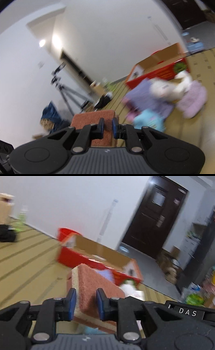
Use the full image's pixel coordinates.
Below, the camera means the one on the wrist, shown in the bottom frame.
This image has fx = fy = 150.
(1) How far into the scene is the spot at <18, 242>, counting from the camera? Round it.
Solution: 0.5 m
(2) distance from camera to the spot at <112, 310>? Round it.
Solution: 0.1 m
(3) What's the range from the camera to the spot at <207, 240>? Round it.
Solution: 2.3 m
(4) does the spot at <194, 273> exceed 4 m in distance from the camera
Solution: no
(5) Compute the depth of the spot at <172, 213> in camera coordinates. Round it.
Solution: 3.6 m
(6) How far is the spot at <154, 243> from me, looking through this camera? Round it.
Solution: 3.9 m
(7) Let me check the distance from the spot at <154, 243> to the spot at <172, 213>. Round it.
Solution: 0.9 m
(8) distance the spot at <112, 310> and the spot at <207, 240>
Round it.
Solution: 2.8 m
